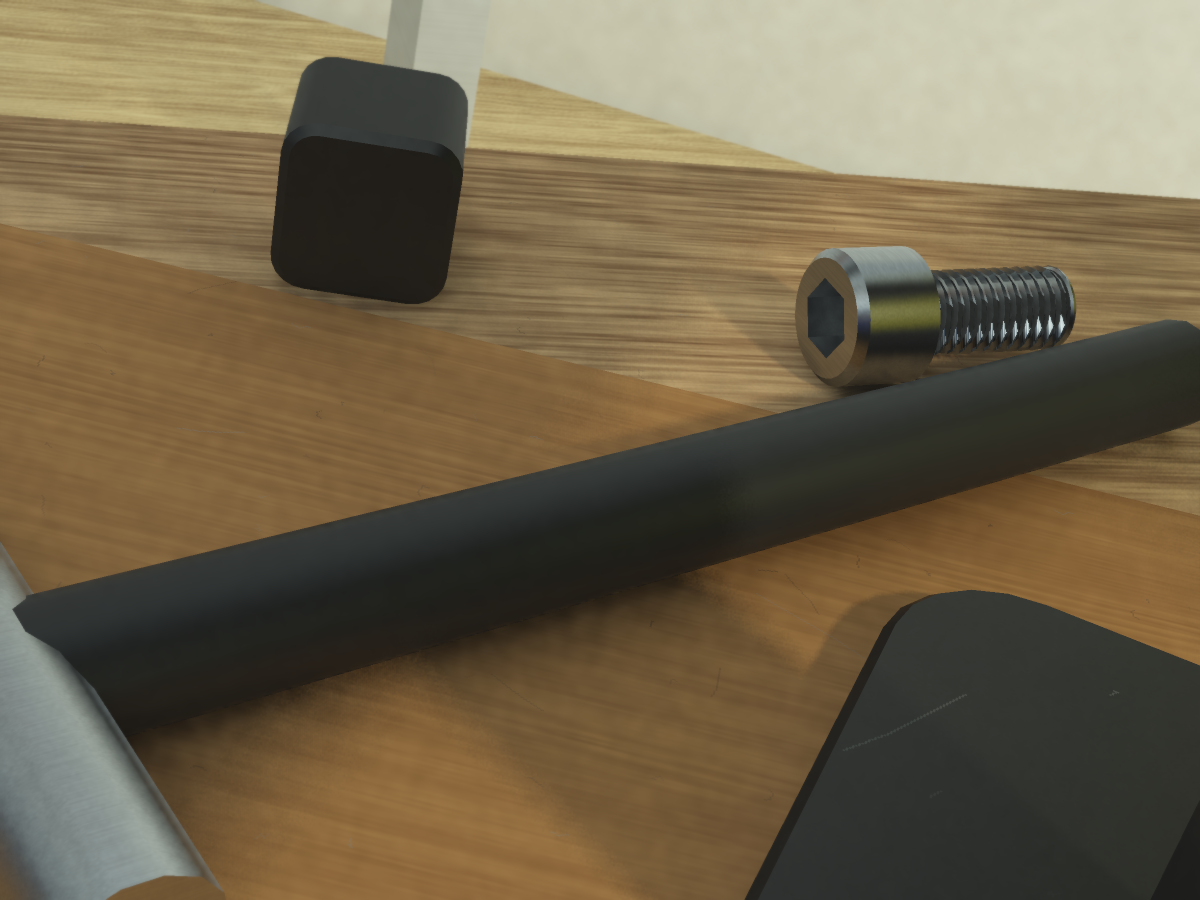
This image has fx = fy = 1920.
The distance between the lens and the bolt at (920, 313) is 0.419 m.
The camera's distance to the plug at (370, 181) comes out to 0.410 m.
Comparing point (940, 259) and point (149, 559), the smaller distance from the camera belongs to point (149, 559).
